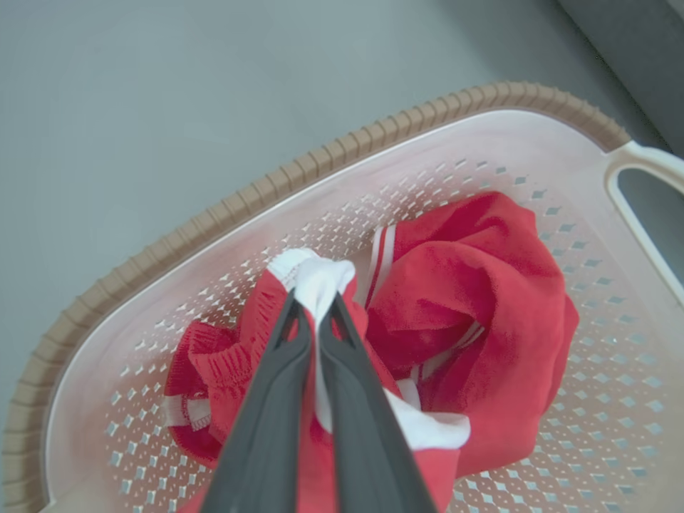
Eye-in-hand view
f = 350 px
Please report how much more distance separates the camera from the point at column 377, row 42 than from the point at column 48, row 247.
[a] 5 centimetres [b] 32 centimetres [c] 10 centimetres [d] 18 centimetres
[c] 10 centimetres
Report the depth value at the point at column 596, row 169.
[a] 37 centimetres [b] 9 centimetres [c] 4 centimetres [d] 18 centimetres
[d] 18 centimetres
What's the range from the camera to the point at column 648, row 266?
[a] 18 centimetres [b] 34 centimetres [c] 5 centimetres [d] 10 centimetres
[a] 18 centimetres
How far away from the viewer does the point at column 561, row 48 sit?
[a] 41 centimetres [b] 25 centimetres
[a] 41 centimetres
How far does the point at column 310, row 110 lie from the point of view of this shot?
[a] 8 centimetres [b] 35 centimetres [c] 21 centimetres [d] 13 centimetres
[b] 35 centimetres
